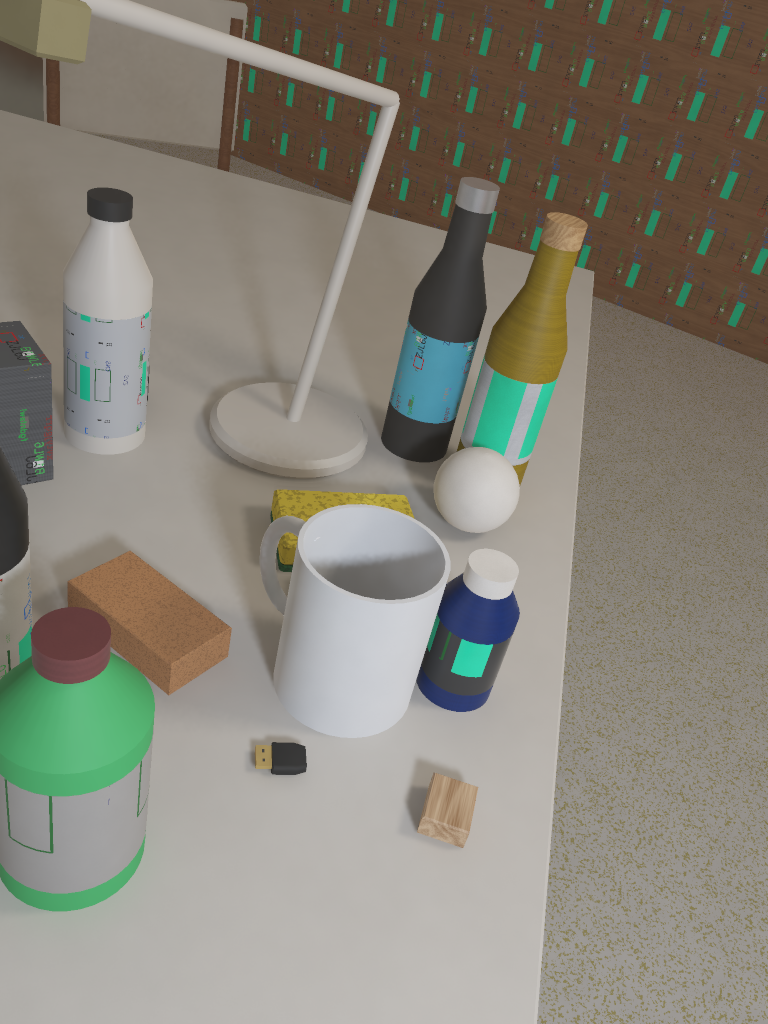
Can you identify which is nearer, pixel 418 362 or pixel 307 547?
pixel 307 547

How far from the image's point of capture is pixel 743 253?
3.10 meters

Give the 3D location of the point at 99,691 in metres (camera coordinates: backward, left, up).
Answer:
(-0.365, 0.114, -0.072)

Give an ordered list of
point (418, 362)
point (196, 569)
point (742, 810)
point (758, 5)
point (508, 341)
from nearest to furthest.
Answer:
point (196, 569)
point (508, 341)
point (418, 362)
point (742, 810)
point (758, 5)

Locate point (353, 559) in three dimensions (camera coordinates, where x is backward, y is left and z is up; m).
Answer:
(-0.555, 0.019, -0.029)

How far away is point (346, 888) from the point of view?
17.79 inches

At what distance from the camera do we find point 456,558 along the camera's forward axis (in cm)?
68.7

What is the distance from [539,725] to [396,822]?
124mm

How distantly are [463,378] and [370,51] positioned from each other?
3.15 metres

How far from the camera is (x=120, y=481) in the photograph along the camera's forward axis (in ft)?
2.24

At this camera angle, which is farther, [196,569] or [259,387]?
[259,387]

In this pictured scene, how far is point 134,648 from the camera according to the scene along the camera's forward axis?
530 millimetres

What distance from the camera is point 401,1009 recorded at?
41.0cm

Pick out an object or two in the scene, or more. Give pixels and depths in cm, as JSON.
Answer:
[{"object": "bottle", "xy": [471, 633], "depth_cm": 52.4}, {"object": "plug", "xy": [281, 758], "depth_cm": 49.8}]

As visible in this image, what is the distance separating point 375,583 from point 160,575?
135 mm

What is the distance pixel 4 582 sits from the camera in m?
0.42

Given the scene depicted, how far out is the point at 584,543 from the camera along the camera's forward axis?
208.5cm

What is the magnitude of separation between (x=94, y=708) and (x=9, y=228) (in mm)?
817
